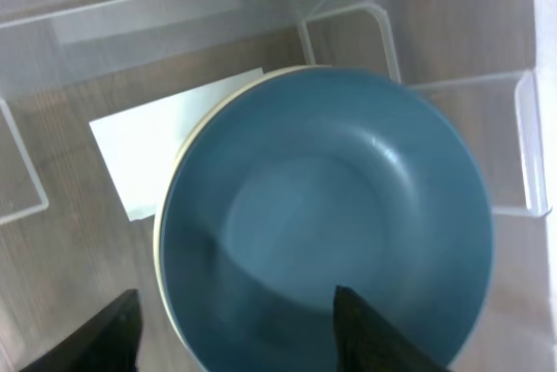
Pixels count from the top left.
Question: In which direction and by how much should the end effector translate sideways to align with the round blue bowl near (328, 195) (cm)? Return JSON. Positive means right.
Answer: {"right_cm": 7}

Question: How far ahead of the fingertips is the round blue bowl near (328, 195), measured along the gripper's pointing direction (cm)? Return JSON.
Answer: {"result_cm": 15}

